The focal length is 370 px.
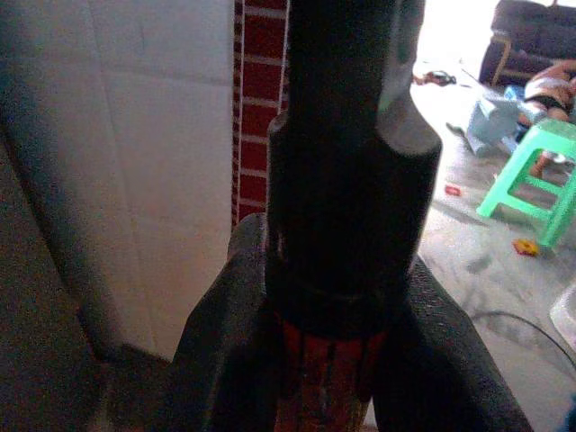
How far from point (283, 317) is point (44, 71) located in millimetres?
566

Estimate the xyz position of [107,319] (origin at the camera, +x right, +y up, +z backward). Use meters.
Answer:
(-0.397, -0.223, -0.798)

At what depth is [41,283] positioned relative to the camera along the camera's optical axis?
0.56m

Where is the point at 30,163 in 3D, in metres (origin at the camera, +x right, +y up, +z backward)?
(-0.408, 0.084, -0.575)

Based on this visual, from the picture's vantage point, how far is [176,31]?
0.41 meters

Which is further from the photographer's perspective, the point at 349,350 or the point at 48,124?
the point at 48,124

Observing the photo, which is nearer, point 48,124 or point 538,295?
point 48,124

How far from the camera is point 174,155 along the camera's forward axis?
0.52 meters

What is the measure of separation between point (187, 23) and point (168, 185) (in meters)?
0.23

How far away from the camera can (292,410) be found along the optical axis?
74mm

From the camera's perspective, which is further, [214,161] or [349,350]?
[214,161]

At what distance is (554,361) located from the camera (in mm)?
1043

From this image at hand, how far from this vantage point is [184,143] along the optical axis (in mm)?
501

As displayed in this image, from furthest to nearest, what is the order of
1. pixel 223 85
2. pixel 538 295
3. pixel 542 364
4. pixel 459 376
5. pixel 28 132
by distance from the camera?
pixel 538 295 > pixel 542 364 > pixel 28 132 > pixel 223 85 > pixel 459 376

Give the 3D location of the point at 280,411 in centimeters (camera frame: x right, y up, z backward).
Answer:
(-0.2, -4.0, -7.6)

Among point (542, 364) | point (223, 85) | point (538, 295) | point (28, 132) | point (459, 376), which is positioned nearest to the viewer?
point (459, 376)

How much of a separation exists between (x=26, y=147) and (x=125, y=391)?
55.0cm

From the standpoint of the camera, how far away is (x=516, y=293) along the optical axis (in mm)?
1243

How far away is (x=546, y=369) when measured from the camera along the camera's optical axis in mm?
1019

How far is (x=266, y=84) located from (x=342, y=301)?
41.8 cm

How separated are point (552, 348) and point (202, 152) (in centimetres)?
116.1

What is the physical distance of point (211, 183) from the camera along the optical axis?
528 millimetres

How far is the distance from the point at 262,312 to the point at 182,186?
509 millimetres
